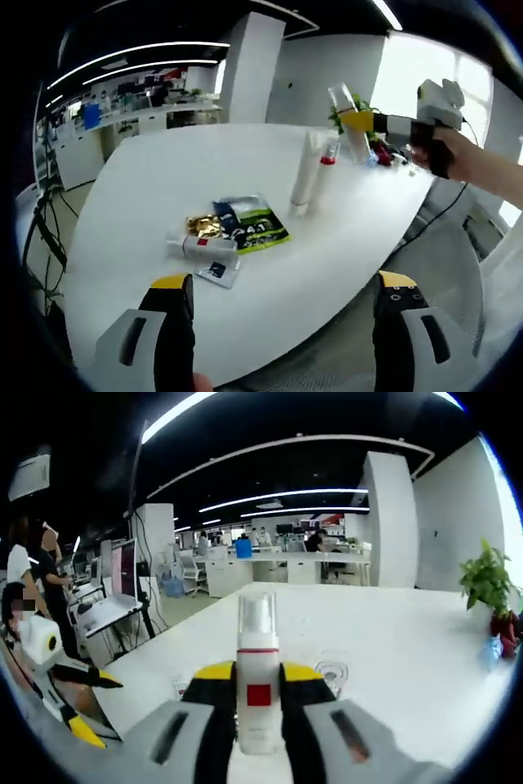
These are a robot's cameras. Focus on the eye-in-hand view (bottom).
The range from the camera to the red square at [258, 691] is 0.09 metres.
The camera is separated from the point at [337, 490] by 3.76 metres.
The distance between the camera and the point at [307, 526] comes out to 4.82 metres.
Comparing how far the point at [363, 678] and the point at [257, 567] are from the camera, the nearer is the point at [363, 678].
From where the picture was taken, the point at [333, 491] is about 3.85 metres away.
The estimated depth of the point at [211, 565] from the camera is 3.03 metres.
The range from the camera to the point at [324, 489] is 3.87 metres.
